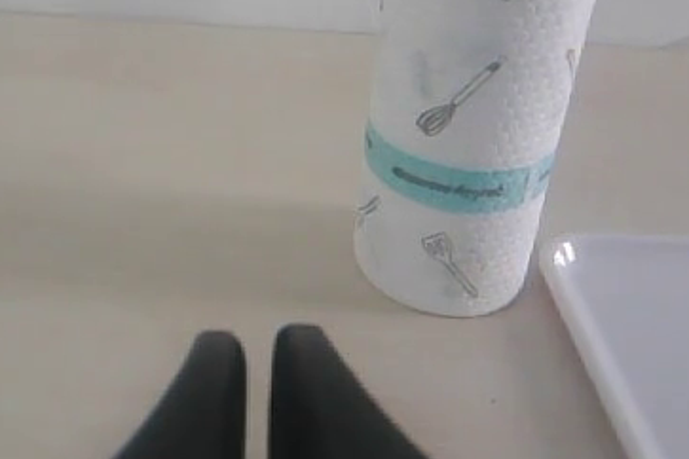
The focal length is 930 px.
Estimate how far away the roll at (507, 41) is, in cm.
35.5
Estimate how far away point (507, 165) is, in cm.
37.8
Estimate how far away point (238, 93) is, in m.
0.598
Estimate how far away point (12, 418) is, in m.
0.356
